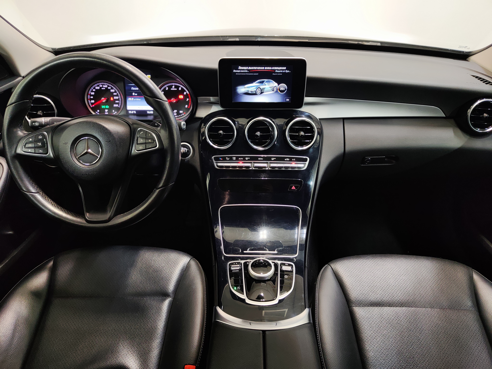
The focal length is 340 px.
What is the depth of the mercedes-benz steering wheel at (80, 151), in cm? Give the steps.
Opposite edges: (3, 140), (180, 140)
Physical size ≈ 38.3 cm
Apparent size = 180 - 3 = 177 px
Depth = focal length · physical size / apparent size = 340 · 38.3 / 177 = 73.6 cm
